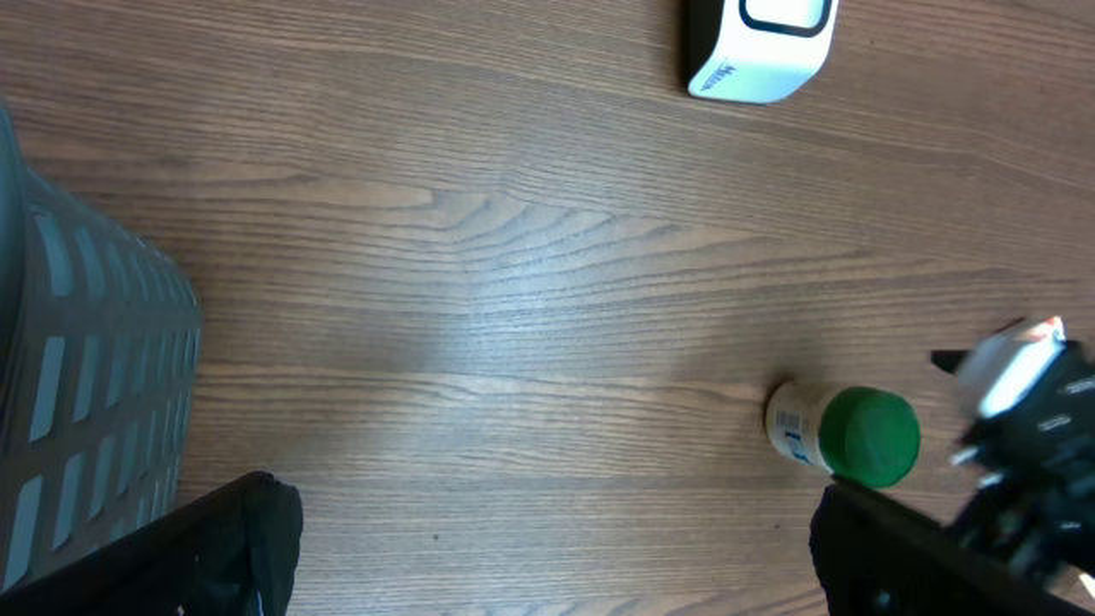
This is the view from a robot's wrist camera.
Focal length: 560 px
Suppose the green-lidded jar gets bumped leftward in the photo. Does that move it toward the centre?
yes

Would the left arm have the shorter reach to the green-lidded jar, if arms stood at the photo's left and right edges?
no

Where, right or left, would the grey slatted basket at column 100, row 317 be in a left-right mirrored copy of the picture?
right

